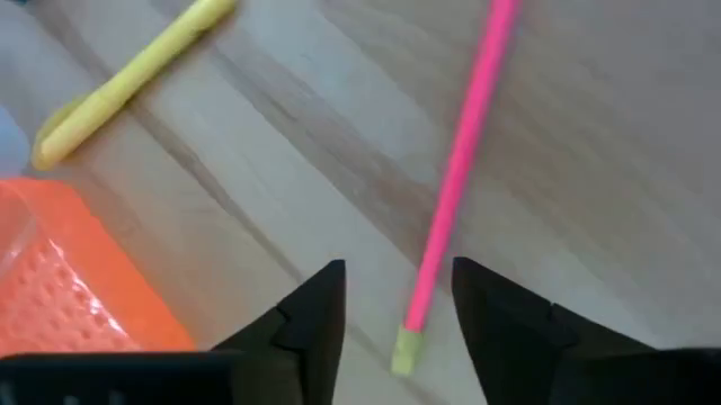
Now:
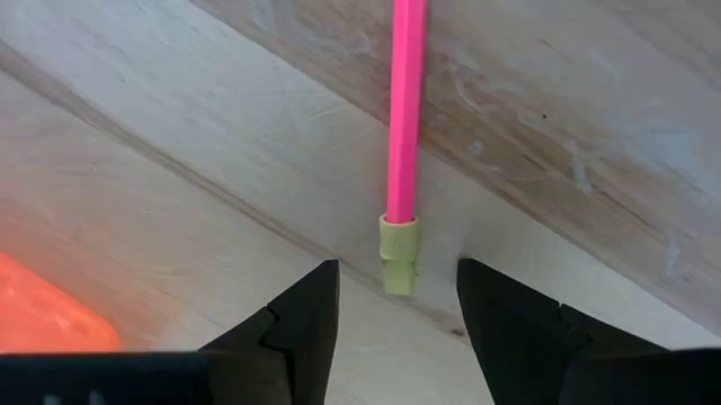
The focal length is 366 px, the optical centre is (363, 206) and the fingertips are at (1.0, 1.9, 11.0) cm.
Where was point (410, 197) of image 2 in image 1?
[421, 313]
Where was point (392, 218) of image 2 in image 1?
[409, 326]
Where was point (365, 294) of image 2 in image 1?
[377, 366]
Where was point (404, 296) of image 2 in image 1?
[405, 376]
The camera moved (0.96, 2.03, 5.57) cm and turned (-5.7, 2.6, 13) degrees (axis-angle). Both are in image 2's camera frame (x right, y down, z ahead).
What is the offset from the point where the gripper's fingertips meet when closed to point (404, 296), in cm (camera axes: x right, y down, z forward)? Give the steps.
Match in image 1: (405, 376)
Lens distortion: too large to triangulate
Estimated depth ~ 10.7 cm
Right of the camera = (x - centre x) * depth / focal length = (404 - 363) * 10.7 / 366 = 1.2 cm
Down from the camera = (y - centre y) * depth / focal length = (296 - 206) * 10.7 / 366 = 2.6 cm
Offset = (right, down, depth) - fingertips = (1.2, 2.6, 10.7) - (1.0, 1.9, 11.0) = (0.2, 0.7, -0.3) cm
Between the fingers? yes
